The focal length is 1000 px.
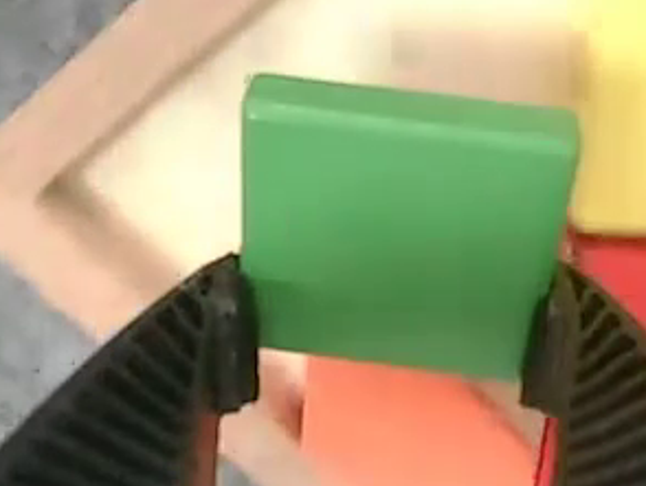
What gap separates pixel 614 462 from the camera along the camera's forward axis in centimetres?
9.4

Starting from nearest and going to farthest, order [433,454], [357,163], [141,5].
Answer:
[357,163] < [141,5] < [433,454]

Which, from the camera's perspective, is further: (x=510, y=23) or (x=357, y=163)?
(x=510, y=23)

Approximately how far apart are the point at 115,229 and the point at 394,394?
48mm

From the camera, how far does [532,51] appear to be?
134 mm

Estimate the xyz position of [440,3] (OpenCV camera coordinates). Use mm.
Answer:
(16, -32, 132)

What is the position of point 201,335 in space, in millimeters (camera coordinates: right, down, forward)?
(-13, 10, 110)

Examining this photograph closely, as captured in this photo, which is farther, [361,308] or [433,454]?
[433,454]

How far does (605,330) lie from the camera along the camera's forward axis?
0.110m

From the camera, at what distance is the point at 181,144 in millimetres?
142

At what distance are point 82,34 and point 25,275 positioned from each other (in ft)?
0.116

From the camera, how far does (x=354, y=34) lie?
134 mm

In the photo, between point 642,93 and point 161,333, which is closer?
point 161,333

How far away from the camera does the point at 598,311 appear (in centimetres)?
11.3

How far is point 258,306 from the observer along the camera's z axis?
4.85 inches

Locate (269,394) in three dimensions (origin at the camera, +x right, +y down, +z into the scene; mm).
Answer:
(-8, 23, 156)

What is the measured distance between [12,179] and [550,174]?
75mm

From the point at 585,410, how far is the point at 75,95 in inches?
3.02

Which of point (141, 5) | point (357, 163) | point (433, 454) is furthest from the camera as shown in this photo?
point (433, 454)

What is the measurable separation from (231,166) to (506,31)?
0.142 ft

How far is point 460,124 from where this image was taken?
105mm

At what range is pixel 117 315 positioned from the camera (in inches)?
5.81
